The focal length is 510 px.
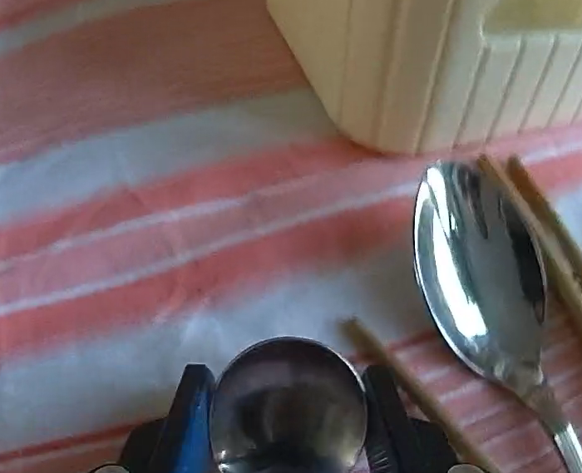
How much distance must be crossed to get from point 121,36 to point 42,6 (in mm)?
68

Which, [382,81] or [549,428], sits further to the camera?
[382,81]

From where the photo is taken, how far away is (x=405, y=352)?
0.439ft

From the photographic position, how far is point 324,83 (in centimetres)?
17.7

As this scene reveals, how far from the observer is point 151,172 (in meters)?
0.17

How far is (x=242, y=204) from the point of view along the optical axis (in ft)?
0.53

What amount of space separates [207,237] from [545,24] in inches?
4.84

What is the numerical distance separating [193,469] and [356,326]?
0.06 m

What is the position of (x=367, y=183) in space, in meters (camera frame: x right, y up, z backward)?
(0.025, 0.017, -0.165)

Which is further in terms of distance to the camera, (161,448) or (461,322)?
(461,322)

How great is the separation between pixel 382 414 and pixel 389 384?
0.034 feet

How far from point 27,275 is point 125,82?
8.9 cm

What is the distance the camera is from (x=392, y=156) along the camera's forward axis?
17.1cm

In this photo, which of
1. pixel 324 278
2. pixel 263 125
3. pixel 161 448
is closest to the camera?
pixel 161 448

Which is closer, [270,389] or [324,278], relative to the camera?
[270,389]

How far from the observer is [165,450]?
0.08 metres

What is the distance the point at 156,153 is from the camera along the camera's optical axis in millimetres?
171

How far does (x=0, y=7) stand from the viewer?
23.6 centimetres

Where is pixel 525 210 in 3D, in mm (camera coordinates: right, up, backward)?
(77, 9, -157)

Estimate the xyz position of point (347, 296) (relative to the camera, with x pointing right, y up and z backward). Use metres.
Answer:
(0.016, -0.017, -0.143)

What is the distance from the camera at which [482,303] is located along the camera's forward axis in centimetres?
13.0

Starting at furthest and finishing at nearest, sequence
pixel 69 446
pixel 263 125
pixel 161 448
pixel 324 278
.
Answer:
pixel 263 125
pixel 324 278
pixel 69 446
pixel 161 448

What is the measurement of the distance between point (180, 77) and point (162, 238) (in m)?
0.08
